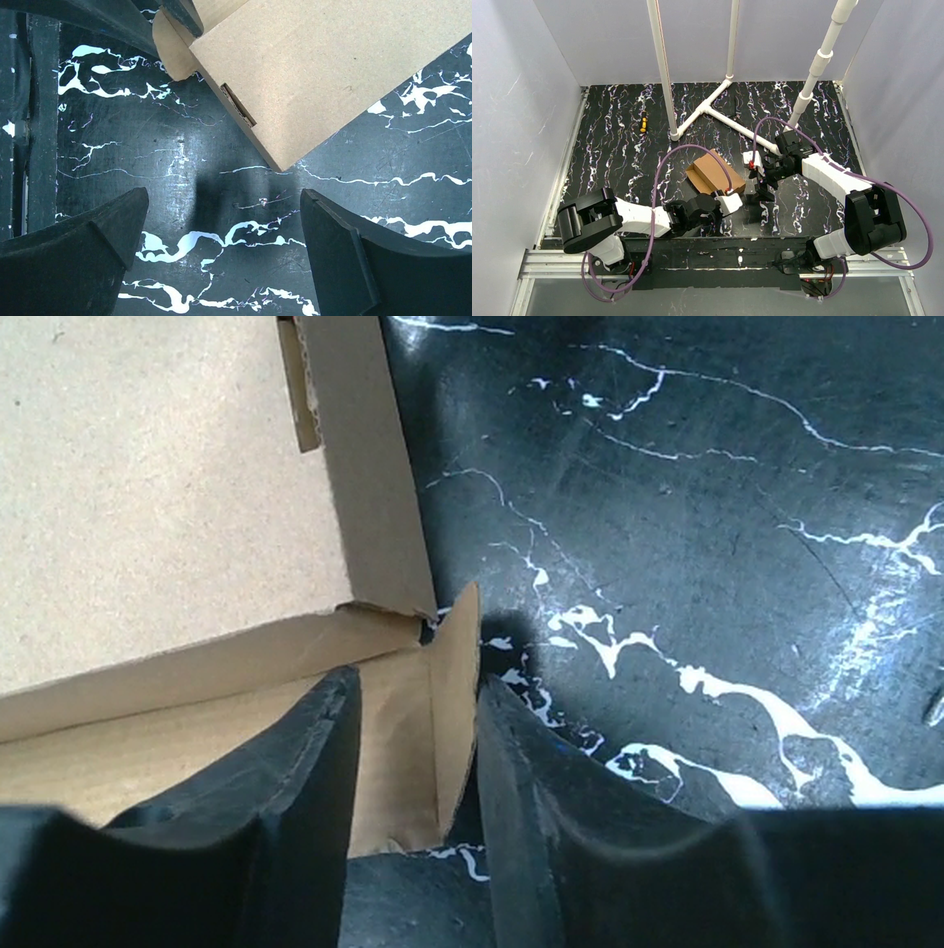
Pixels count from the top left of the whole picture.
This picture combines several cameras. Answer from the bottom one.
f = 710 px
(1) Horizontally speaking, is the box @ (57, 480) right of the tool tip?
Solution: no
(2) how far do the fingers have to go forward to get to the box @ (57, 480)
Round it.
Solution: 3 centimetres
